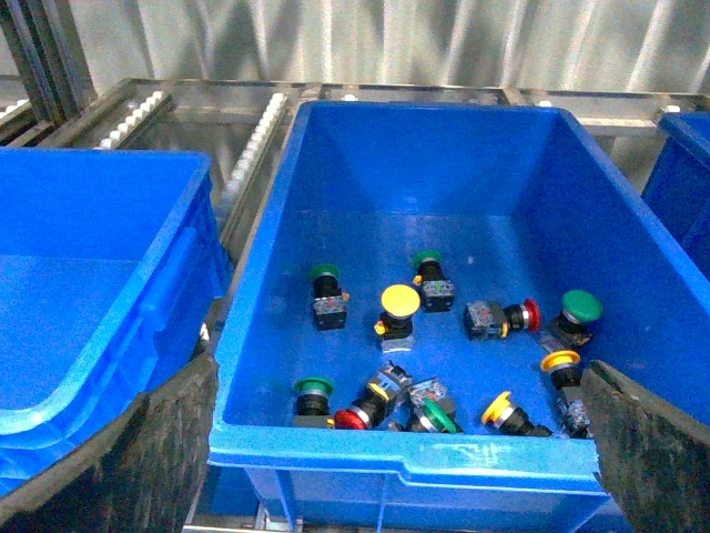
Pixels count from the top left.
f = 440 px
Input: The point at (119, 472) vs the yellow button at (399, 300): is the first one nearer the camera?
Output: Yes
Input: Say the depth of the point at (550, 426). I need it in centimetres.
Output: Around 41.7 centimetres
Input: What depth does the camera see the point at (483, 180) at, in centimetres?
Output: Around 66.7 centimetres
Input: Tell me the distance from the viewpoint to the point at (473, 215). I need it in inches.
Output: Around 27.6 inches
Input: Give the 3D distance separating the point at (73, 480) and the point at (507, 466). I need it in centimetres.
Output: Around 21.2 centimetres
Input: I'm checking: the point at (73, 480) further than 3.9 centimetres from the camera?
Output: Yes
